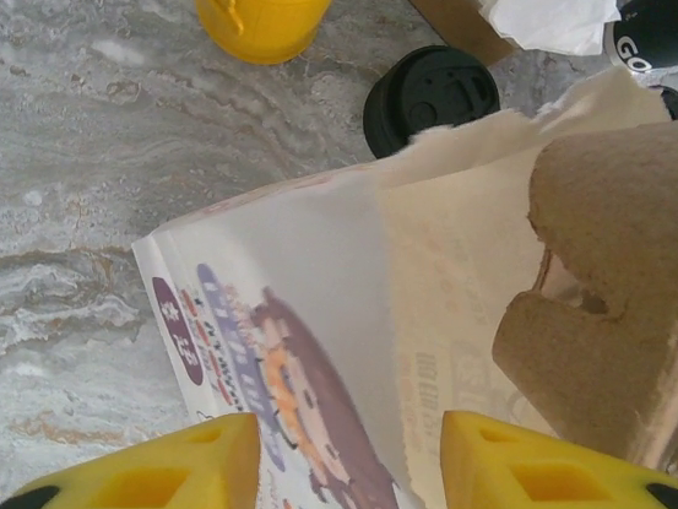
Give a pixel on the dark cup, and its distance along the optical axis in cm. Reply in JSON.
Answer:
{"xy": [667, 25], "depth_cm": 37.3}

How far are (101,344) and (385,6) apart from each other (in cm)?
33.2

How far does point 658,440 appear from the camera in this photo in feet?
0.272

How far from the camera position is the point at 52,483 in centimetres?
6.5

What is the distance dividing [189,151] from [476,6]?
0.227 m

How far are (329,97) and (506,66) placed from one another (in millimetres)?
162

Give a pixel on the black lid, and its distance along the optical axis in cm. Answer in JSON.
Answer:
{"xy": [432, 93], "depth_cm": 32.7}

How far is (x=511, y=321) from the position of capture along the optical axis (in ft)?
0.385

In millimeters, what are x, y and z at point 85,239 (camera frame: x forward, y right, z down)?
(329, -174, -10)

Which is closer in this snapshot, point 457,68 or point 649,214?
point 649,214

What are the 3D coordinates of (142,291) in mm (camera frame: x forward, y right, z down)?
(339, -138, 26)

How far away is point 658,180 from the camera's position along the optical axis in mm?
81

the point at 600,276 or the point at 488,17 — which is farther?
the point at 488,17

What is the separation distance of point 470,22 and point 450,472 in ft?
1.143

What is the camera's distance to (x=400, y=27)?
1.259 ft

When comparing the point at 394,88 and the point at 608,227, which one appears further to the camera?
the point at 394,88

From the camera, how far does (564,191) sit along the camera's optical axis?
99mm

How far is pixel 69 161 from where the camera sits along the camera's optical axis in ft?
1.062

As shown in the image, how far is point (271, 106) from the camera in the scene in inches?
14.13
